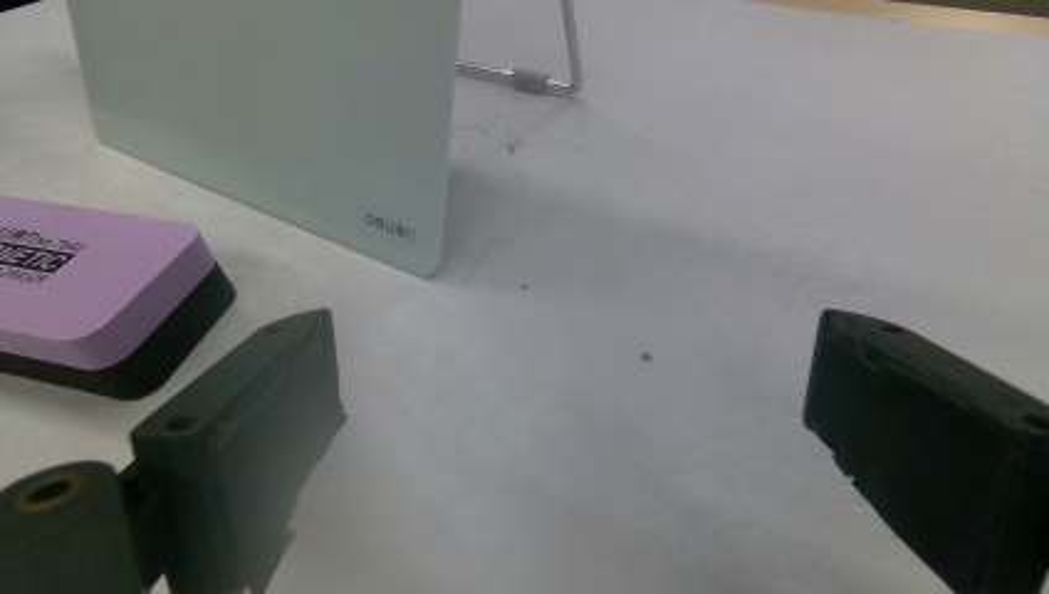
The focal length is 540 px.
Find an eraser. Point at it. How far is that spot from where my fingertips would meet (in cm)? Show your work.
Where the fingertips would meet: at (565, 338), depth ~ 11.2 cm
Eraser: at (117, 293), depth ~ 14.3 cm
Forward = object depth - fingertip depth = 14.3 - 11.2 = 3.1 cm
Right of the fingertips ~ -11.8 cm
Down from the fingertips ~ -1.0 cm
Straight-line distance = sqrt(forward**2 + right**2 + down**2) = sqrt(3.1**2 + (-11.8)**2 + (-1.0)**2) = 12.2 cm
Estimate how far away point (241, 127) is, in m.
0.202
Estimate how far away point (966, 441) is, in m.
0.065
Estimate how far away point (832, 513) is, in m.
0.120
